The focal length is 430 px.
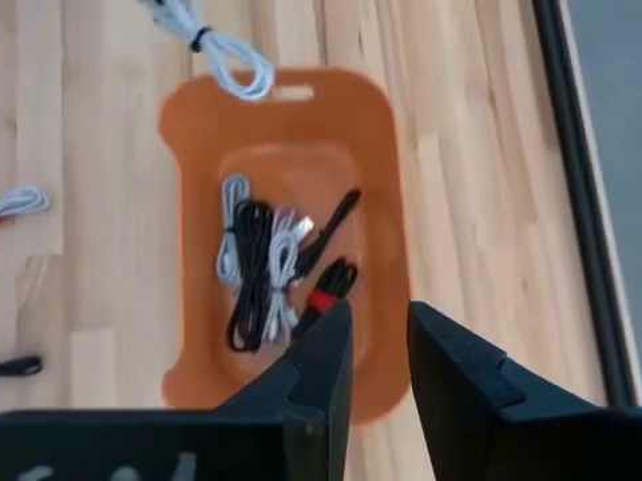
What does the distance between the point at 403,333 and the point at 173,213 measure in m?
0.26

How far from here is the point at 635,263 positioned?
133.4cm

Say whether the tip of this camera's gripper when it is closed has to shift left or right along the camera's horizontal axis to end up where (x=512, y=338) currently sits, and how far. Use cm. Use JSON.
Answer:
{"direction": "right", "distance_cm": 18.0}

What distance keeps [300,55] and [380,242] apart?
8.93 inches

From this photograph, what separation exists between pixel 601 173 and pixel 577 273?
0.11m

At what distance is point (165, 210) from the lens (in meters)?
0.45

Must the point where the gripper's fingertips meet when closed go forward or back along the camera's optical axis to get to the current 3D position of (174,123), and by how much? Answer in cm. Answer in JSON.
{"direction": "forward", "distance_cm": 25.0}

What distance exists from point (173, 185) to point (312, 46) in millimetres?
214

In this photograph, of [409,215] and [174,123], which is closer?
[174,123]

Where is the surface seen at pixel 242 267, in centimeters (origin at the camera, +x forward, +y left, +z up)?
(41.3, 7.3, -2.6)

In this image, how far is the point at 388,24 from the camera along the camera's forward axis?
0.49 m

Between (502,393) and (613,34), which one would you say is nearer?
(502,393)

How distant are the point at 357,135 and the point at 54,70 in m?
0.34

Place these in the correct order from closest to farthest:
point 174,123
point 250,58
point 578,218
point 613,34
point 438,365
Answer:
point 438,365 < point 250,58 < point 174,123 < point 578,218 < point 613,34

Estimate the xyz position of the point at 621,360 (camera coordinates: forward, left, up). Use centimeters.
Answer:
(41.9, -30.2, -12.0)

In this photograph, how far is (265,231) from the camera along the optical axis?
0.41 metres

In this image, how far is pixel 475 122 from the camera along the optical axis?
0.47 metres

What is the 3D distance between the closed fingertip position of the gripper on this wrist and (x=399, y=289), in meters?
0.30

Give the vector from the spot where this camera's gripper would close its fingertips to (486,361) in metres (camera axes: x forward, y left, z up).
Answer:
(-0.036, -0.012, -0.001)

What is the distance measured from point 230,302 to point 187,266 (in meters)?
0.07

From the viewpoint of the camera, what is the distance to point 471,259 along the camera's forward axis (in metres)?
0.45

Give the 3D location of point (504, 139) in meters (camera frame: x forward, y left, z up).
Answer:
(0.467, -0.202, 0.111)

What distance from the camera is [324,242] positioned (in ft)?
1.41

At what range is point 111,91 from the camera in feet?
1.55

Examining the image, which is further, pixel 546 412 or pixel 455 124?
pixel 455 124

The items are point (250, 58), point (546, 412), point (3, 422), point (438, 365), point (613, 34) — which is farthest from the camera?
point (613, 34)

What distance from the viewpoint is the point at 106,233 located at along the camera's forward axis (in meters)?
0.45
